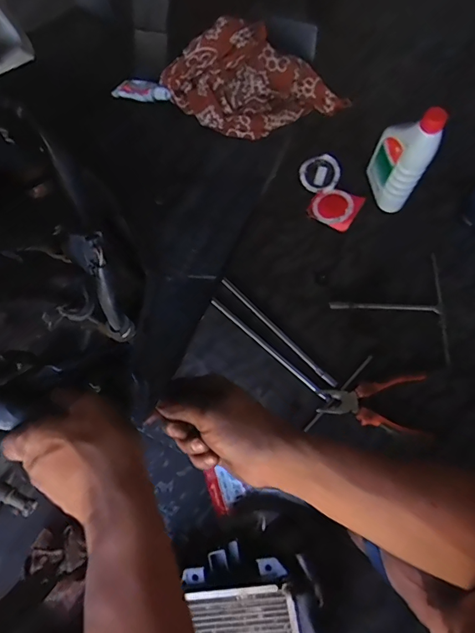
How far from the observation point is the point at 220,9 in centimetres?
53.1

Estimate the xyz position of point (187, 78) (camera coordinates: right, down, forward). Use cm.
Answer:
(-5.3, -24.9, 45.1)

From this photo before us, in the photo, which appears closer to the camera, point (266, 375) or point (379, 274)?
point (266, 375)

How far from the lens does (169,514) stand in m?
0.615

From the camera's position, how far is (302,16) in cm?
48.0

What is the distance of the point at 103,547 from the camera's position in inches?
9.62

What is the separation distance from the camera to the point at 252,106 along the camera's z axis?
1.548ft

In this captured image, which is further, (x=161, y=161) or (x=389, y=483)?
(x=161, y=161)

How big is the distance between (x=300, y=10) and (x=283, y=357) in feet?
1.467

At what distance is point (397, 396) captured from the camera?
0.660 m

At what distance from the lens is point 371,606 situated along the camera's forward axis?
57.5 centimetres

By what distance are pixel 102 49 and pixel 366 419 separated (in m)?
0.590

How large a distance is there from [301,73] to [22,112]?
0.321 meters

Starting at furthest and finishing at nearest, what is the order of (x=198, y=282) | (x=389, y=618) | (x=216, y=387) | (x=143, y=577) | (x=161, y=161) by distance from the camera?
1. (x=389, y=618)
2. (x=161, y=161)
3. (x=216, y=387)
4. (x=198, y=282)
5. (x=143, y=577)

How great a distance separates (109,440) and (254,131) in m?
0.345

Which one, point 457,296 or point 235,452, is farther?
point 457,296

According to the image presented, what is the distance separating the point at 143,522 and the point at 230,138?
1.227 ft

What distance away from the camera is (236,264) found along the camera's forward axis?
72.3cm

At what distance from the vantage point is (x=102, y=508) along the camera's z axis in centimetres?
25.7

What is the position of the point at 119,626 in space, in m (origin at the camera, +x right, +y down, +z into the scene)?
(-0.059, 0.155, 0.225)

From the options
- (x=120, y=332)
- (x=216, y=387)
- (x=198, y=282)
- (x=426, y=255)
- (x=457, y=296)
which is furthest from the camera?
(x=426, y=255)

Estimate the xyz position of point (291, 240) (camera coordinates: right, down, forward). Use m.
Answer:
(0.093, -0.131, 0.764)

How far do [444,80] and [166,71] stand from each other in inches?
25.16
